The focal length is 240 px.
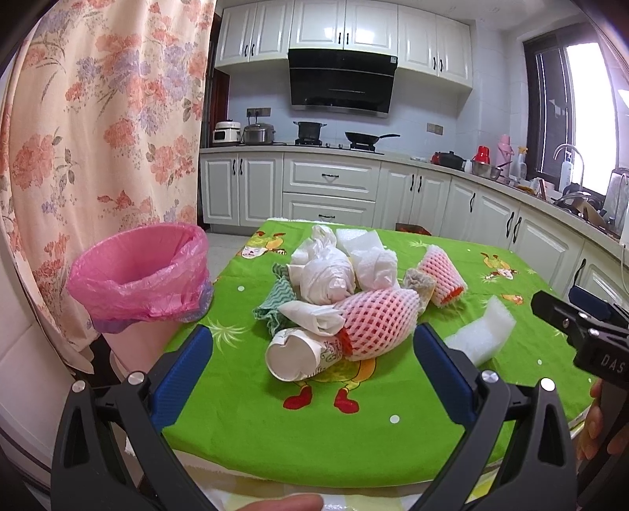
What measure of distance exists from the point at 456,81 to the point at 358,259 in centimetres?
220.9

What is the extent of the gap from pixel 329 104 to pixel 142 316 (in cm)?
225.1

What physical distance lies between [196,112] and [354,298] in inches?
30.31

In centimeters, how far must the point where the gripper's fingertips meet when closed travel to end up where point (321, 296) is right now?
14.2

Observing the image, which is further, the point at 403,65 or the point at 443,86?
the point at 443,86

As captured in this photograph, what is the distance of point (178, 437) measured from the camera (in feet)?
0.500

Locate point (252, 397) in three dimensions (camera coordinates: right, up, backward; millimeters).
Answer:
(-60, -139, -210)

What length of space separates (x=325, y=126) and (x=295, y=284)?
215.7cm

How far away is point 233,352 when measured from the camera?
260 millimetres

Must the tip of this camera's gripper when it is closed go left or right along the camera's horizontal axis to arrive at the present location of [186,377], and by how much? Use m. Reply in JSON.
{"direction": "left", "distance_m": 0.052}

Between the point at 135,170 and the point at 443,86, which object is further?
the point at 443,86

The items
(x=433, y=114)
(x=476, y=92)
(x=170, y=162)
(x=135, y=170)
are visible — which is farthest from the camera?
(x=433, y=114)

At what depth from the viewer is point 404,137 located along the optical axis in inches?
78.69

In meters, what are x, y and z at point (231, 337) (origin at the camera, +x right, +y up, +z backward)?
(-0.102, -0.098, -0.282)

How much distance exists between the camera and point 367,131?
6.644 ft

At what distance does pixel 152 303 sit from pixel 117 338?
0.107 metres

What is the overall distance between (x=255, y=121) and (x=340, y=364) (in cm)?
246.9

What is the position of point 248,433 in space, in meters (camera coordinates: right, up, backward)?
(-0.059, -0.159, -0.174)

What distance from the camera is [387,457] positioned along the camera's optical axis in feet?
0.508

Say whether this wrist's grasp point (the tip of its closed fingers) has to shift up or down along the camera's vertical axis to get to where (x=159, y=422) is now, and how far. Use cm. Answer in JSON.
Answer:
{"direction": "down", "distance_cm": 1.9}

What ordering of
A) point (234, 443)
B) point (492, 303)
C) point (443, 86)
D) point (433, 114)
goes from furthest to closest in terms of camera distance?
point (433, 114)
point (443, 86)
point (492, 303)
point (234, 443)

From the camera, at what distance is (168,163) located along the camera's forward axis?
56.8 cm

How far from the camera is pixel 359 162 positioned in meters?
1.684

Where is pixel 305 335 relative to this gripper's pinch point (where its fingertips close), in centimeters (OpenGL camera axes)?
(-0.7, -3.7, -9.0)

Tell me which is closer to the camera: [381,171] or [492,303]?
[492,303]

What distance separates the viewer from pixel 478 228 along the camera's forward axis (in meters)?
1.206

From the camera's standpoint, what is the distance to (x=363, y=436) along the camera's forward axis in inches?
6.94
